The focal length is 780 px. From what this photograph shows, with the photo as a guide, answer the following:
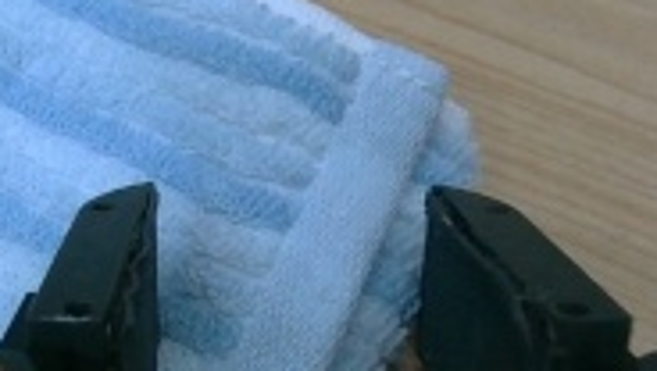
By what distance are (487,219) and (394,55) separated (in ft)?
0.12

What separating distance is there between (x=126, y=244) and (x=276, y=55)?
45 millimetres

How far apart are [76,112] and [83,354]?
0.06m

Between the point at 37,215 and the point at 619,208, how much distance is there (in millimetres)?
88

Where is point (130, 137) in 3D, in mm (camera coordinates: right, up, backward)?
(-29, 7, -110)

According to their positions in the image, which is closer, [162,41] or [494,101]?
[162,41]

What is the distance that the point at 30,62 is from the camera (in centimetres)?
11.6

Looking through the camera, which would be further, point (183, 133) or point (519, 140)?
point (519, 140)

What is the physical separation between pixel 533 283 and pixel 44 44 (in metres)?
0.08

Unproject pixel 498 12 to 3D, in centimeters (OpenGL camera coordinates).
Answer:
(3.0, 3.1, -14.6)

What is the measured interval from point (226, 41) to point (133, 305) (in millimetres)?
51

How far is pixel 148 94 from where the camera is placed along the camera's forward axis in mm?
112

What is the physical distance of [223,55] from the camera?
0.370ft

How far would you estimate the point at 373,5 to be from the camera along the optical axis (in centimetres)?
14.6

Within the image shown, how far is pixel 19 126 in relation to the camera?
11.1 centimetres

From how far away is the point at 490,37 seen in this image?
5.62 inches

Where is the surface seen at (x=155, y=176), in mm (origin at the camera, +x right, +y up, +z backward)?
(-25, 1, -107)

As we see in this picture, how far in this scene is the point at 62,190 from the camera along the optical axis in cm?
10.7

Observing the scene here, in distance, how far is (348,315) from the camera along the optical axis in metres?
0.10

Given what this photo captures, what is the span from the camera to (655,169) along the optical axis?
0.429ft
